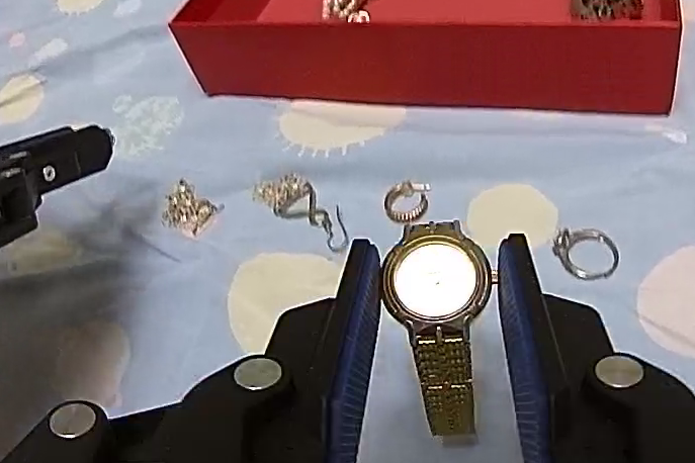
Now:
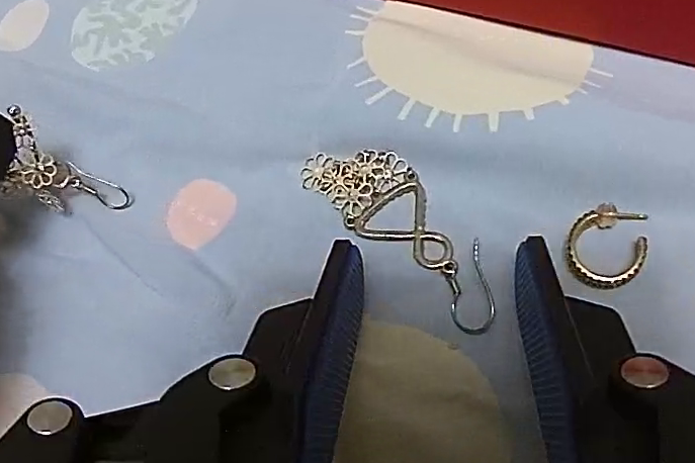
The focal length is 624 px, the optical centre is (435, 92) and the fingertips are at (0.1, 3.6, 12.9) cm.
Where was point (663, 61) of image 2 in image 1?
[448, 107]
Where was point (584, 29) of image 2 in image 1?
[399, 97]
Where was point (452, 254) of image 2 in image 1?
[328, 217]
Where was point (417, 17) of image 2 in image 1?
[309, 106]
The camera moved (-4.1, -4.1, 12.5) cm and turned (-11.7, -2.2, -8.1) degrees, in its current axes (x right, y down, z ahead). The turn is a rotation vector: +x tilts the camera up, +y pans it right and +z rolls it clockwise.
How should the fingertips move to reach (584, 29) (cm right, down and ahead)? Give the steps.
In image 1: (399, 97)
Lens distortion: small
With the camera's turn undone = (399, 97) rotated by (11.7, 2.2, 8.1) degrees = (431, -35)
Shift in x = 431 - 584 = -153 px
Pixels from centre = 431 - 435 = -4 px
Depth = (focal length * move right - pixels from centre * move ahead) / shift = (624 * (-4.1) - (-4) * 12.5) / (-153) = (-2558.4 - (-50)) / (-153) = -2508.4 / (-153) = 16.4 cm
Right of the camera = (x - centre x) * depth / focal length = (584 - 435) * 16.4 / 624 = 3.9 cm
Down from the camera = (y - centre y) * depth / focal length = (29 - 92) * 16.4 / 624 = -1.7 cm
From the fingertips = (right, down, depth) - fingertips = (3.9, -1.7, 16.4) - (0.1, 3.6, 12.9) = (3.8, -5.3, 3.5) cm
If I closed now, would that point be between the fingertips? no
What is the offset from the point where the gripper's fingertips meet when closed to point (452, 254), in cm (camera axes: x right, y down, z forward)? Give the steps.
In image 1: (328, 217)
Lens distortion: small
With the camera's turn undone = (328, 217) rotated by (11.7, 2.2, 8.1) degrees = (347, 74)
Shift in y = 74 - 254 = -180 px
Pixels from centre = 74 - 92 = -18 px
Depth = (focal length * move down - pixels from centre * move ahead) / shift = (624 * (-4.1) - (-18) * 12.5) / (-180) = (-2558.4 - (-225)) / (-180) = -2333.4 / (-180) = 13.0 cm
Right of the camera = (x - centre x) * depth / focal length = (452 - 435) * 13.0 / 624 = 0.4 cm
Down from the camera = (y - centre y) * depth / focal length = (254 - 92) * 13.0 / 624 = 3.4 cm
From the fingertips = (right, down, depth) - fingertips = (0.4, 3.4, 13.0) - (0.1, 3.6, 12.9) = (0.3, -0.2, 0.1) cm
If I closed now, would that point be between the fingertips? yes
